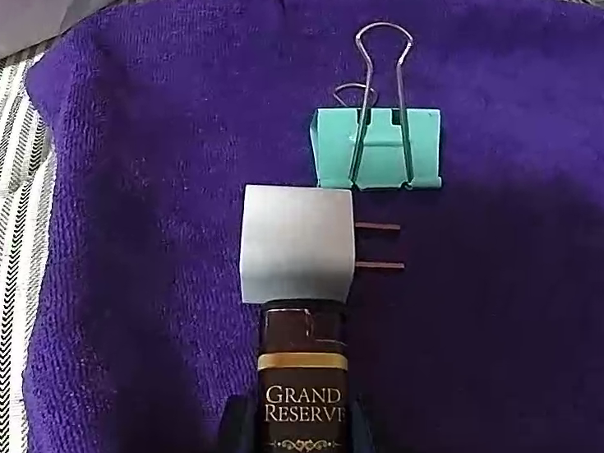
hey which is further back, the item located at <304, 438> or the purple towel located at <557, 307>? Farther: the purple towel
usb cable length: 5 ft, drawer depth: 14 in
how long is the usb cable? the usb cable is 5 ft long.
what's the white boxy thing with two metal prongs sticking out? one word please plug
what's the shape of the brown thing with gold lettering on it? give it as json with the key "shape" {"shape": "cylinder"}
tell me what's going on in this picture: a few small items are seen over a purple towel: a teal binder clip, a white plug, and a dark brown cylinder with a gold band and lettering at the bottom. the towel sits on a striped fabric that shows along the left side.
